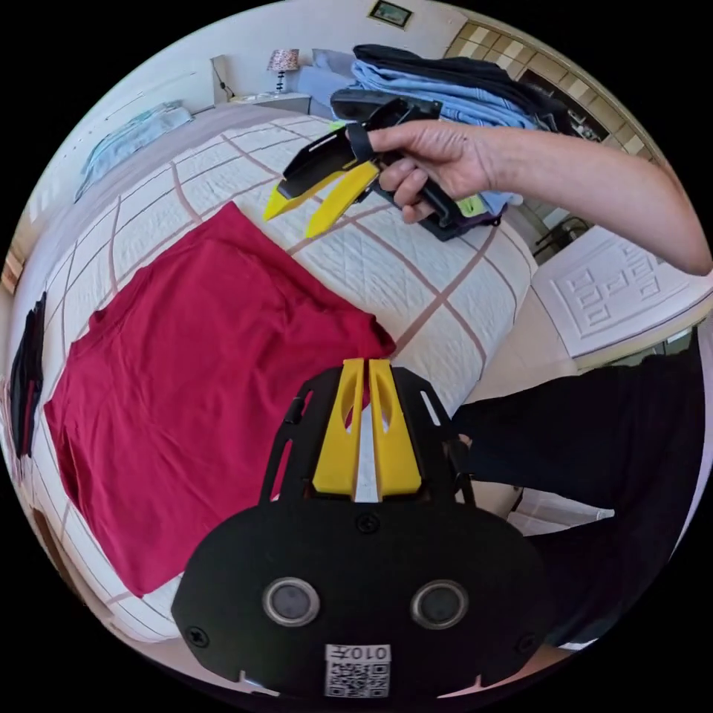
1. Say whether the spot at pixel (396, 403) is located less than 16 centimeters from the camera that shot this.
Yes
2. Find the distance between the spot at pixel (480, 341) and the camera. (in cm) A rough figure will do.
31 centimeters
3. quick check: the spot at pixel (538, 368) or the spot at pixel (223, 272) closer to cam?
The spot at pixel (223, 272)
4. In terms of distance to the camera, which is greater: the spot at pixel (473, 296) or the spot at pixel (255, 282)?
The spot at pixel (473, 296)
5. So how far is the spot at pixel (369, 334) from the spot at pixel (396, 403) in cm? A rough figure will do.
15 centimeters
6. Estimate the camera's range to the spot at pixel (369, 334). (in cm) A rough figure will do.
24 centimeters
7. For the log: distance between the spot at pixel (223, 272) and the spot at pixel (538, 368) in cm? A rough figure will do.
185 centimeters
